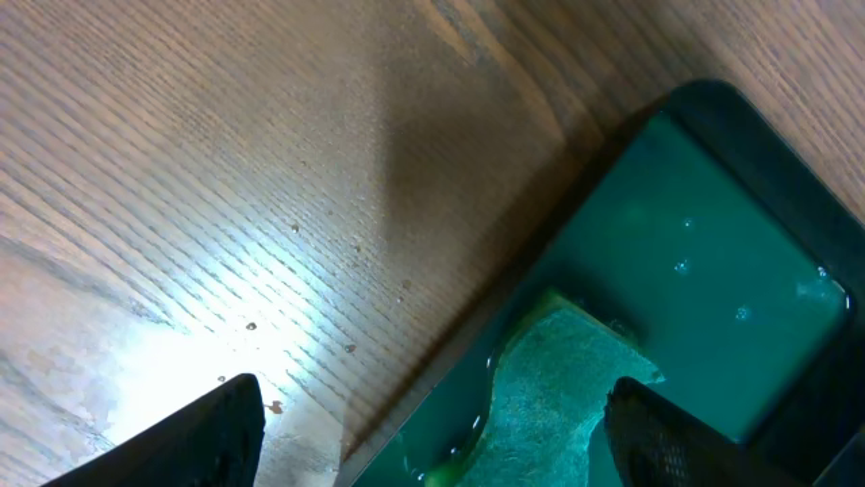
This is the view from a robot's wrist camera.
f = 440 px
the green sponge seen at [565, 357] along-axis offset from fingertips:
8.8 cm
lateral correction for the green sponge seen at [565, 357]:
right 6.0 cm
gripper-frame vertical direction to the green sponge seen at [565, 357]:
down
